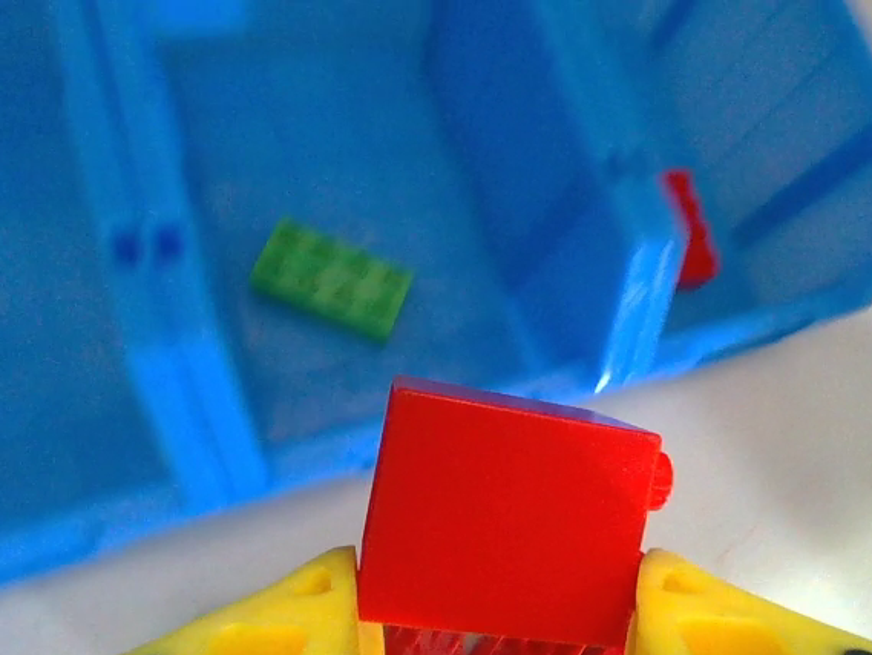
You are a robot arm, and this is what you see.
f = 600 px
Along the image's vertical axis, the green brick seen at (x=308, y=269) is displaced from the blue tray seen at (x=488, y=144) in this direction: down.
Since the green brick seen at (x=308, y=269) won't move, the blue tray seen at (x=488, y=144) must go to the left in the image to meet it.
